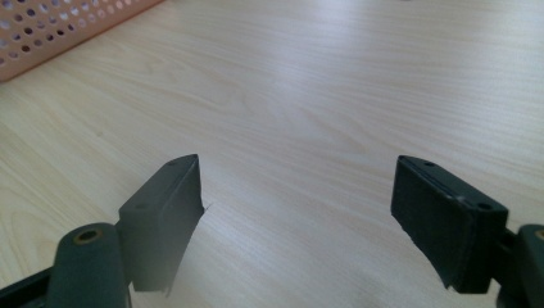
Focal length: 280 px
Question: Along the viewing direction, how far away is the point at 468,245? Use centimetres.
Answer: Approximately 7 cm.

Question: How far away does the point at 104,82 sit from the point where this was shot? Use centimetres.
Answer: Approximately 30 cm.

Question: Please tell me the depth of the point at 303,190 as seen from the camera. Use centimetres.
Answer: Approximately 18 cm.

